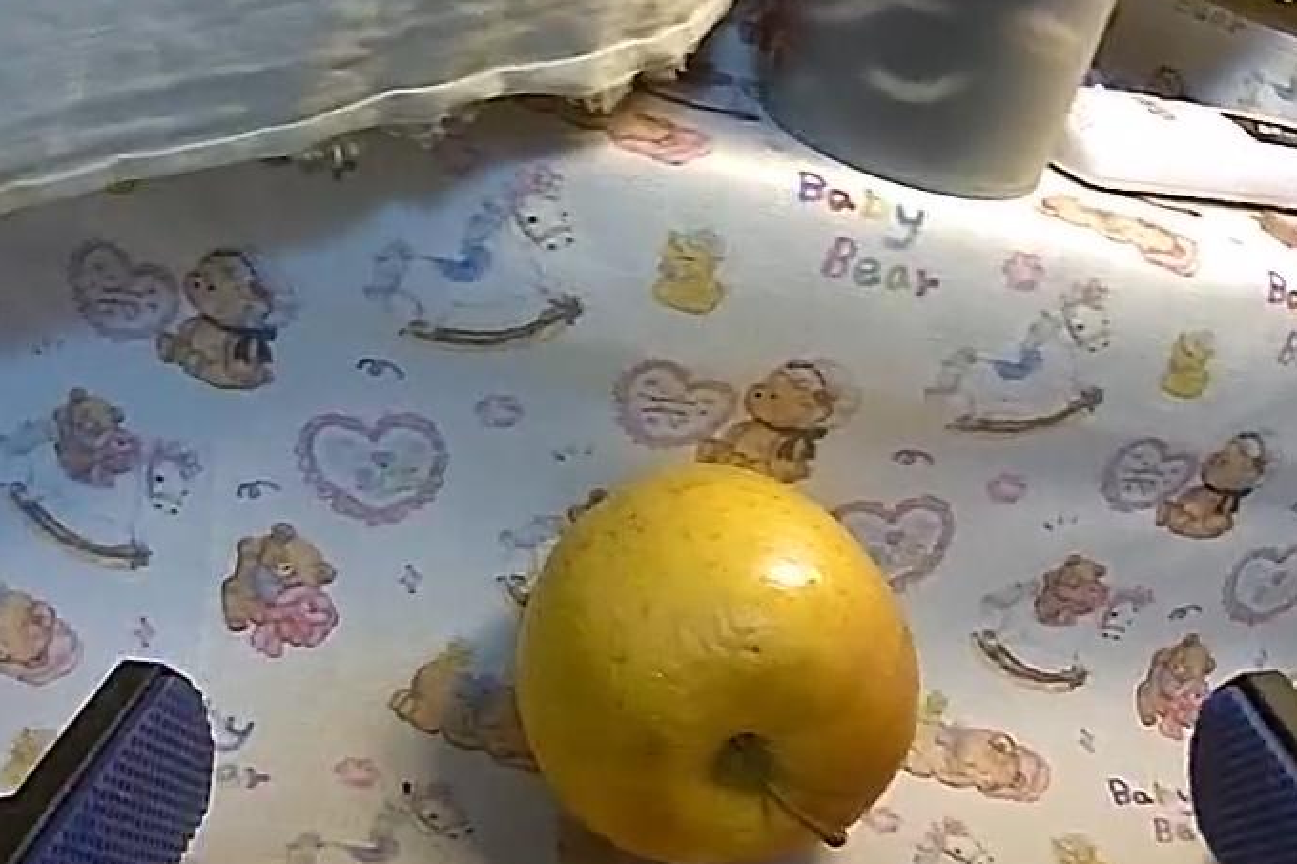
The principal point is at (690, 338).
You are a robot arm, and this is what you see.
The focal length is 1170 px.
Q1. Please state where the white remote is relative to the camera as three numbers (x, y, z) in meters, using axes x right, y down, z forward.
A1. 0.122, -0.054, 0.309

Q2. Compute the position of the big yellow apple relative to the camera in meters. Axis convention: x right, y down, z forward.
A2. 0.004, 0.061, 0.223

